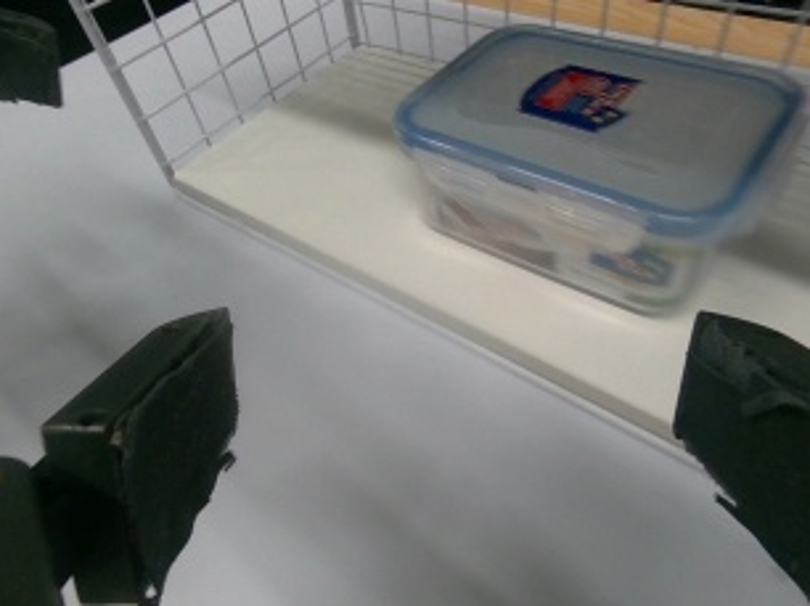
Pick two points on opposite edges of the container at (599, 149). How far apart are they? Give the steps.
Real size: about 9.4 cm
Edges: (540, 270), (629, 43)
Apparent size = sqrt((629 - 540)^2 + (270 - 43)^2) = 244 px
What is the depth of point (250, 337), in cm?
23.9
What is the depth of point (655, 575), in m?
0.161
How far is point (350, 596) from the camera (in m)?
0.168
